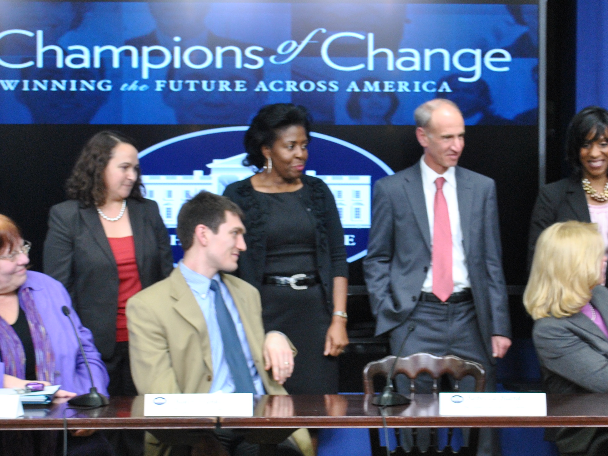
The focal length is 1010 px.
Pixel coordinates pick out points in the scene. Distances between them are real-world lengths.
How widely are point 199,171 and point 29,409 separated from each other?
5.99 feet

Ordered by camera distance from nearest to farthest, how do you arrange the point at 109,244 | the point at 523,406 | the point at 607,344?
the point at 523,406, the point at 607,344, the point at 109,244

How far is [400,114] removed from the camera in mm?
4275

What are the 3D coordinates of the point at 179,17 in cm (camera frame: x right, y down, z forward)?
(-52, -88, 433)

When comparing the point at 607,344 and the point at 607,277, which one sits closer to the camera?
the point at 607,344

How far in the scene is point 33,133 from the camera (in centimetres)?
430

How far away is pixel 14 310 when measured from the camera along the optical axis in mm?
3080

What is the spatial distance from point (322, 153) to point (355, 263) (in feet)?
1.59

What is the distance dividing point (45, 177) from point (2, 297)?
1294mm

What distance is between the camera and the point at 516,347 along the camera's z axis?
13.8 feet

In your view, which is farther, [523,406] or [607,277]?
[607,277]

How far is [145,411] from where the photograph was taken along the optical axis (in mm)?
2507

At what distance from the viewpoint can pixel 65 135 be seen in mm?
4296

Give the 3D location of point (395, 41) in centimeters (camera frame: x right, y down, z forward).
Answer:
(39, -79, 429)

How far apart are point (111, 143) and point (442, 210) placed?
49.1 inches

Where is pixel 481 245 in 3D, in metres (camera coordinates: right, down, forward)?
(0.67, 0.06, 3.76)

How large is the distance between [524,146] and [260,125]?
1.18 m

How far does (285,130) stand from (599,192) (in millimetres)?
1216

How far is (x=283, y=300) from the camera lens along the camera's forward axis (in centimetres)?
368

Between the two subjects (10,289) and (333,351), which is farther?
(333,351)

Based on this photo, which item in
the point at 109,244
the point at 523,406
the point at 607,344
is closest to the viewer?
the point at 523,406

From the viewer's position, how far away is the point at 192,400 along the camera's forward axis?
2.50 meters

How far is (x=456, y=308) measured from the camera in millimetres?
3702
